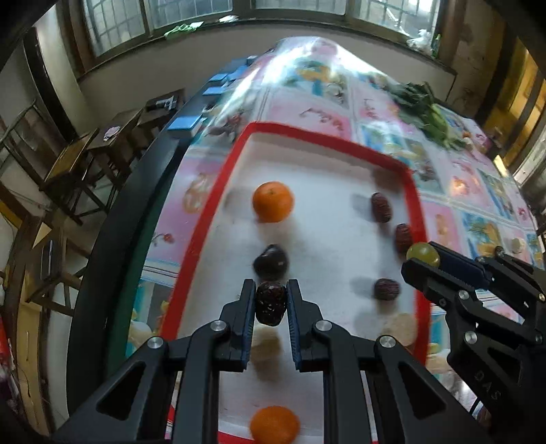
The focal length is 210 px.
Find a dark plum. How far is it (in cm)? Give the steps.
Location: (270, 261)
Opposite edges: (259, 278), (285, 251)
Apparent span = √((285 - 259)² + (278 - 251)²) = 37 px
Physical span ≈ 3.0 cm
Distance from the camera = focal length × physical span / apparent span = 210 × 3.0 / 37 = 17.0 cm
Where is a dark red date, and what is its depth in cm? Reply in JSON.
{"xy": [270, 303], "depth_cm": 11.2}
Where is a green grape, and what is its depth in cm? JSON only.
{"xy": [422, 254], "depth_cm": 11.0}
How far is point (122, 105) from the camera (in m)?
1.067
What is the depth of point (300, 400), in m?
0.125
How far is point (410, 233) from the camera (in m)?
0.179
